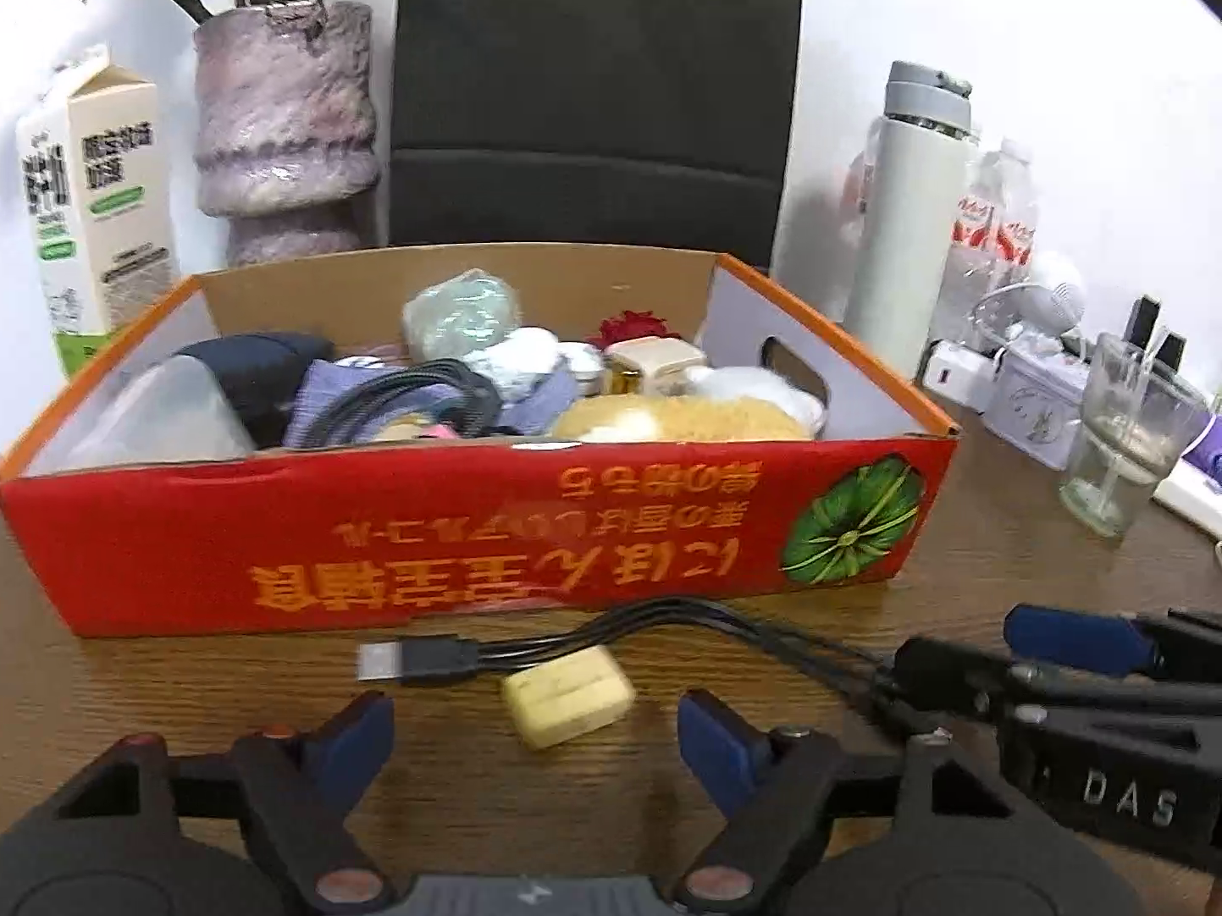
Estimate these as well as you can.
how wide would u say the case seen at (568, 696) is 2.3 cm
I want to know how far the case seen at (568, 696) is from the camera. 17.0 cm
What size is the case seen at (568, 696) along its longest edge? 3.4 cm
